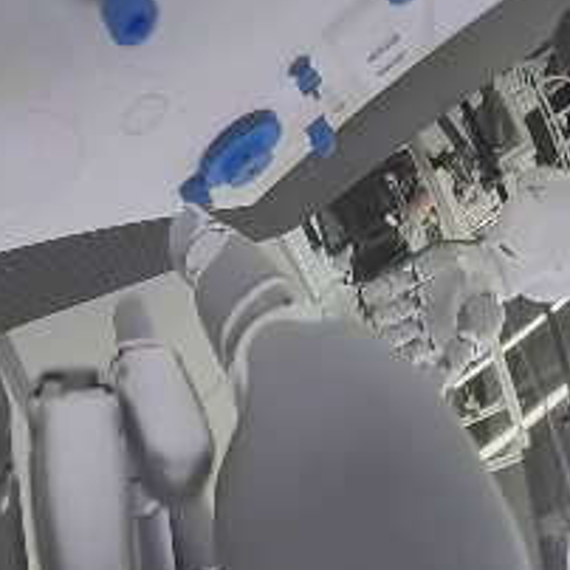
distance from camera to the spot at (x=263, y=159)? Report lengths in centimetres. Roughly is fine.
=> 27 centimetres
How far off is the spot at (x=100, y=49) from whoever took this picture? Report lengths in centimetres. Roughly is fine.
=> 10 centimetres
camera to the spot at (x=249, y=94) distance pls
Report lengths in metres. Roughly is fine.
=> 0.22 metres
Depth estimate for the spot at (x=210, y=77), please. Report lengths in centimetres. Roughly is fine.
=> 18 centimetres
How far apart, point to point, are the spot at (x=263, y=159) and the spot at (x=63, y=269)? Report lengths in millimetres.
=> 161 millimetres
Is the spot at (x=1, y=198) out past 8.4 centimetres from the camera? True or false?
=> true
